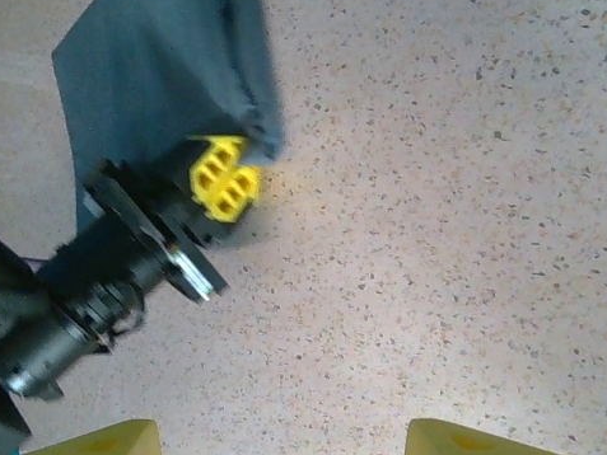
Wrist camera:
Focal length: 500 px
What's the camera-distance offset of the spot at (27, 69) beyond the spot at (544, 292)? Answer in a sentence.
The spot at (27, 69) is more remote from the camera than the spot at (544, 292) by 0.342m.
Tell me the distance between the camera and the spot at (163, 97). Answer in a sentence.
The estimated depth of the spot at (163, 97) from the camera is 0.369m.
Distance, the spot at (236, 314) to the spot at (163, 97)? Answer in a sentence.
Between the spot at (236, 314) and the spot at (163, 97), the distance is 0.170m.
